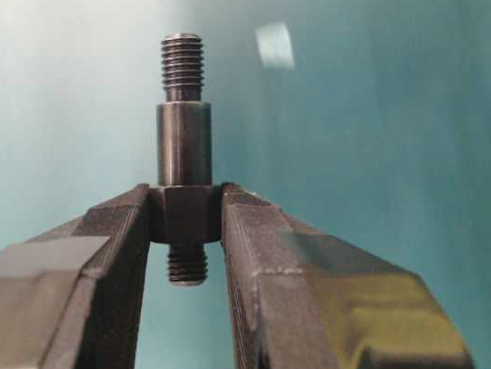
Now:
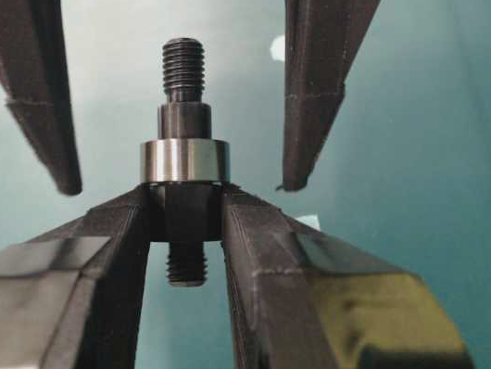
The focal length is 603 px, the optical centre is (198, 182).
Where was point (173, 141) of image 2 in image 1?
moved
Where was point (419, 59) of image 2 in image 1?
out of view
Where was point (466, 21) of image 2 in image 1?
out of view
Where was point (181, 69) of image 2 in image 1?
moved
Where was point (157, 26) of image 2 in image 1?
out of view
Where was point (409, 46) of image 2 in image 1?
out of view
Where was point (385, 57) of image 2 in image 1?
out of view
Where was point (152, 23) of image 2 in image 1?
out of view
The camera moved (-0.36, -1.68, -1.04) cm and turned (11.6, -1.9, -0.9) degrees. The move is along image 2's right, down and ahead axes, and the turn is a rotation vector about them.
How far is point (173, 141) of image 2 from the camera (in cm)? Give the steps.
In image 1: it moved, so can't triangulate
Estimated depth ≈ 15.8 cm
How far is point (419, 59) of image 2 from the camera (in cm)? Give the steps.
In image 1: out of view, so can't triangulate
Estimated depth ≈ 25.7 cm
